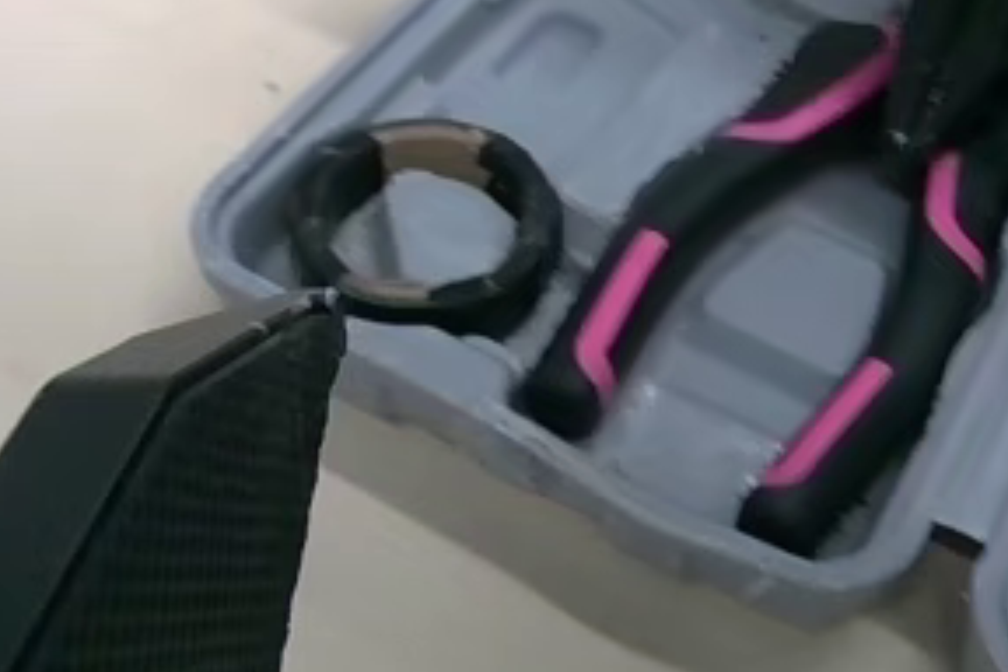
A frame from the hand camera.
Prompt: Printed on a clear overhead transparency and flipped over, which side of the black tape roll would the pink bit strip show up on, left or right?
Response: left

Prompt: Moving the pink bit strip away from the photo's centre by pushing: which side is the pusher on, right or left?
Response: left

